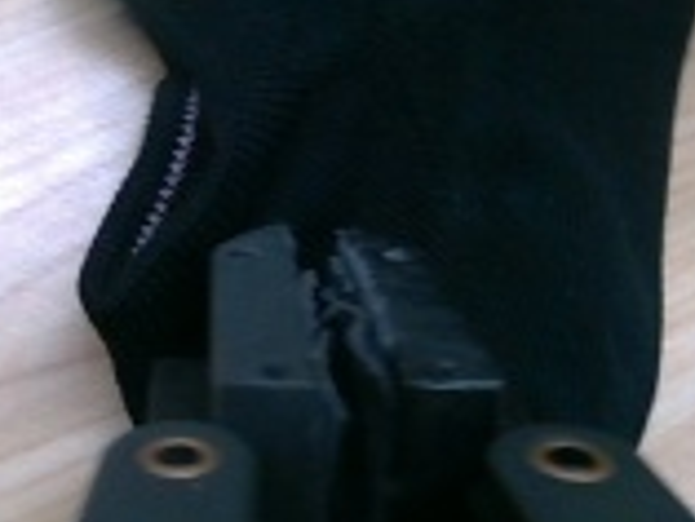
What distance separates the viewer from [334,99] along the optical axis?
103 mm

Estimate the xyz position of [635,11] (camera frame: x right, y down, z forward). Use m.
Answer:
(0.034, -0.030, 0.123)

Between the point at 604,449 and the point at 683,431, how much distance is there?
0.06 metres

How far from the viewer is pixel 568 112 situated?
11.3cm

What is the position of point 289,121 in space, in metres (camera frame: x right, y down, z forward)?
(-0.006, -0.014, 0.100)

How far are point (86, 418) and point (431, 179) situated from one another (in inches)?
1.80

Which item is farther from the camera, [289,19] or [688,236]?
[688,236]

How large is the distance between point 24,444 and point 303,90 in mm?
48

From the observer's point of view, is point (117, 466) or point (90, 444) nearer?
point (117, 466)

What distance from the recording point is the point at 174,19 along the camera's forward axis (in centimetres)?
10.2

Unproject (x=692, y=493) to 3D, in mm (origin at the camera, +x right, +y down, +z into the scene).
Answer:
(42, 29, 124)

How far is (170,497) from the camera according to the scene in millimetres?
64

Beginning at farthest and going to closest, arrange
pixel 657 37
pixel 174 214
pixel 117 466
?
pixel 657 37
pixel 174 214
pixel 117 466

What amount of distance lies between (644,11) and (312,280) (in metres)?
0.06

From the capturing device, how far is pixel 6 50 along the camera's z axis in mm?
110

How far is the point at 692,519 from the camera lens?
67 millimetres

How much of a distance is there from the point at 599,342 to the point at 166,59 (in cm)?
5.6

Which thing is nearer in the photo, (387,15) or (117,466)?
(117,466)

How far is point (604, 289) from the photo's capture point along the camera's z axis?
108 millimetres

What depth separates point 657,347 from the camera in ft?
0.41

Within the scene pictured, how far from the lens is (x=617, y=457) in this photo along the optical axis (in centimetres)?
7.4

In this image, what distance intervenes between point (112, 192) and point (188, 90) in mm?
16

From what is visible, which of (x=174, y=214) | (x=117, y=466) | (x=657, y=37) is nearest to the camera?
(x=117, y=466)
